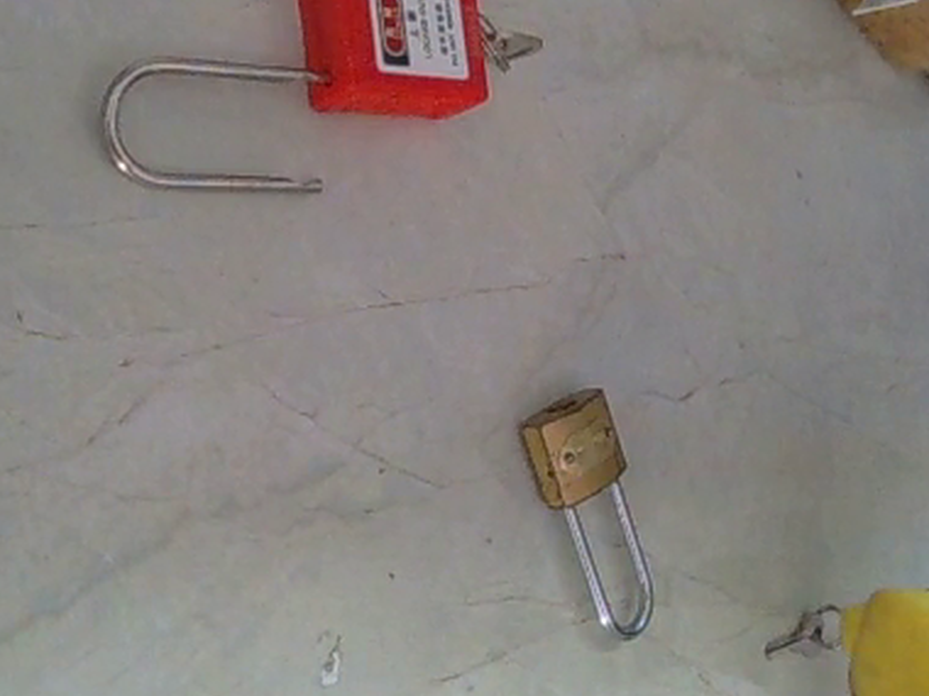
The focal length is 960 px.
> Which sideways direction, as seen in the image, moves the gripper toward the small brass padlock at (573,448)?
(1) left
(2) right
2
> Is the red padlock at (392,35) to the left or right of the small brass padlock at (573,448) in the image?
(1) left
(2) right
1
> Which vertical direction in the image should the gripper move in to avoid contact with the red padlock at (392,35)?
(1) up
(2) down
2
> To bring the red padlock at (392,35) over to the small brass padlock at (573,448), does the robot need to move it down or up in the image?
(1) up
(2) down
2
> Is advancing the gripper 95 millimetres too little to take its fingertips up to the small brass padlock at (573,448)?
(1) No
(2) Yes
2
